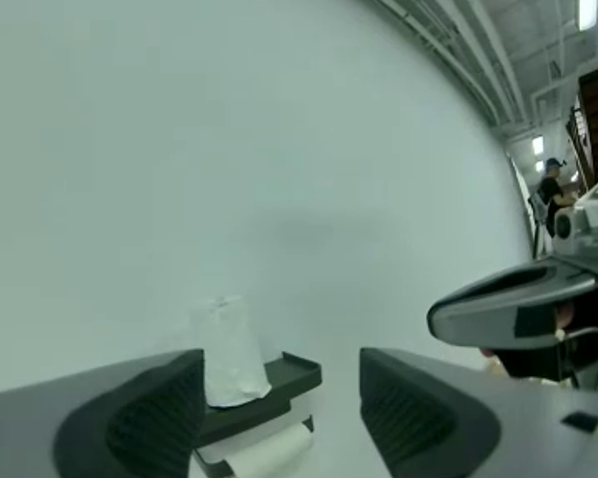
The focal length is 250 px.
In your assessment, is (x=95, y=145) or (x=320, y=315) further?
(x=320, y=315)

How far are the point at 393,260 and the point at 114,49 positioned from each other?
666mm

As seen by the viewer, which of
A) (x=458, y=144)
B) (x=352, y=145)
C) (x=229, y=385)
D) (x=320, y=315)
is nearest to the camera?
(x=229, y=385)

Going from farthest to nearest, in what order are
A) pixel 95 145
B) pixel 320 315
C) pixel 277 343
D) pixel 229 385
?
pixel 320 315 → pixel 277 343 → pixel 95 145 → pixel 229 385

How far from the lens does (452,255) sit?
0.798 m

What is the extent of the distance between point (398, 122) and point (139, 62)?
0.753 m

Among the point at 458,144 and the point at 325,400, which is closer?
the point at 325,400

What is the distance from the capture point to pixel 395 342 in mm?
509

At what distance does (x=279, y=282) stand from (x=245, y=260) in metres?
0.061

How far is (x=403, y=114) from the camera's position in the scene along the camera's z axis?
80.8 centimetres

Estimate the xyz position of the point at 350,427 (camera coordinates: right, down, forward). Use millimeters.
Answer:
(97, 340, 394)

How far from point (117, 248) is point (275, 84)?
1.357 feet

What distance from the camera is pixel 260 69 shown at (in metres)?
0.434

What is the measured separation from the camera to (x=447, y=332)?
0.498ft

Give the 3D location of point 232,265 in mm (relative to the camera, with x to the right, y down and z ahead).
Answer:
(-88, 36, 325)

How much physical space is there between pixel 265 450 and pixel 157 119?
427mm

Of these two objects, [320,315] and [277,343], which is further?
[320,315]

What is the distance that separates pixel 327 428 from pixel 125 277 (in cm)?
38.5

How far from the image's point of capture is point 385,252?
0.546 meters

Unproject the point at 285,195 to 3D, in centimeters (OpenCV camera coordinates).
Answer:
(-2.1, -7.1, 40.4)

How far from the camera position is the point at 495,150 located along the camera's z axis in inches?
91.52

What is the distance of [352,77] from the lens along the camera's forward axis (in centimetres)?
64.7

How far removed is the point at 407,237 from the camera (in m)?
0.619
